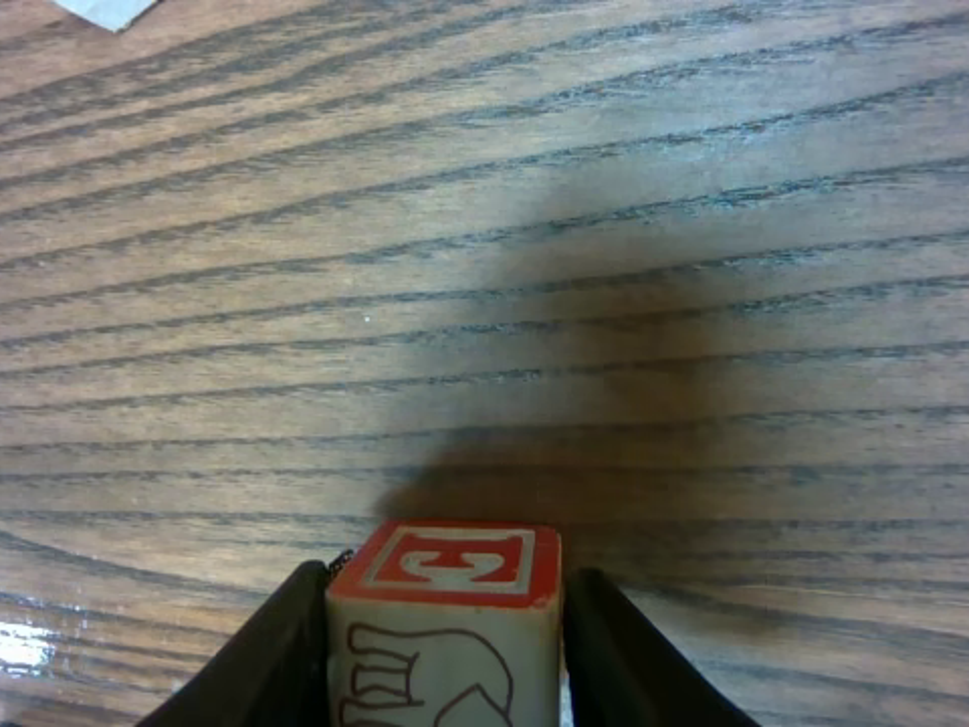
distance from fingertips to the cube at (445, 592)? About 1.5cm from the cube at (445, 592).
